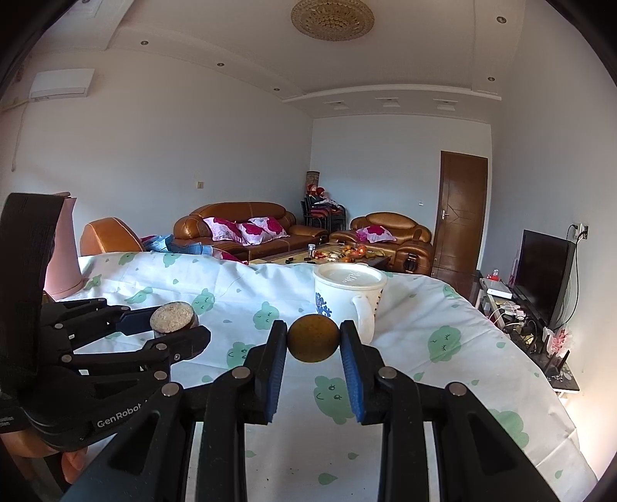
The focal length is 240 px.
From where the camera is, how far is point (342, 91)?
304.4 cm

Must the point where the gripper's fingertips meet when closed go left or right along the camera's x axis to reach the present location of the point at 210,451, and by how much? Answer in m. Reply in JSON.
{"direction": "left", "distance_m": 0.027}

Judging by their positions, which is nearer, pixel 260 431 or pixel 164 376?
pixel 164 376

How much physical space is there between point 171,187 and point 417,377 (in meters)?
2.996

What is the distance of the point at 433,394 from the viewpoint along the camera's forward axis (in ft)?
0.220

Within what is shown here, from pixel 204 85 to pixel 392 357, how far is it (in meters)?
3.566

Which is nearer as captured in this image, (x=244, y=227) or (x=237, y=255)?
(x=237, y=255)

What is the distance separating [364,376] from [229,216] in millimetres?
3051

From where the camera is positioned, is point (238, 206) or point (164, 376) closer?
point (164, 376)

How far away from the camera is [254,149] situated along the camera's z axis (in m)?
3.344

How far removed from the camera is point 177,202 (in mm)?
2486

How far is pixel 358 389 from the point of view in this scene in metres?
0.072

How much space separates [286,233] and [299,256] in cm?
136.7

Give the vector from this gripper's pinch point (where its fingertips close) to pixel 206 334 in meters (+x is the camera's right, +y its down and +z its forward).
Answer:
(-0.077, 0.013, 0.026)

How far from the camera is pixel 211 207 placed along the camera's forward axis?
2.734 metres

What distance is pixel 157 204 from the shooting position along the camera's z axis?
2.262m

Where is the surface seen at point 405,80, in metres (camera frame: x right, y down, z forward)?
(1.383, -2.708, 2.474)

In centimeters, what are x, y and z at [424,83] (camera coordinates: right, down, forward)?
(165.5, -266.6, 238.9)

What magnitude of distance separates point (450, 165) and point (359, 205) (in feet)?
6.178

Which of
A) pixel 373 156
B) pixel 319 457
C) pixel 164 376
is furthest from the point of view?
pixel 373 156

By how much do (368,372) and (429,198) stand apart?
166.92 inches

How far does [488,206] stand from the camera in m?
3.115

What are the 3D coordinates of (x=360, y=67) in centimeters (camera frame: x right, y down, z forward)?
(67.7, -272.6, 235.2)

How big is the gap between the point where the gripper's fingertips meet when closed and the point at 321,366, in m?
0.155

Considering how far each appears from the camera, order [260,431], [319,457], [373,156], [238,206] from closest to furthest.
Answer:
[319,457]
[260,431]
[238,206]
[373,156]

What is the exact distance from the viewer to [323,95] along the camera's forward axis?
3214mm

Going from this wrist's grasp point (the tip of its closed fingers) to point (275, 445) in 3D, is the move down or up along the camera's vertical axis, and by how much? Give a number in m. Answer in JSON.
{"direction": "down", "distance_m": 0.109}
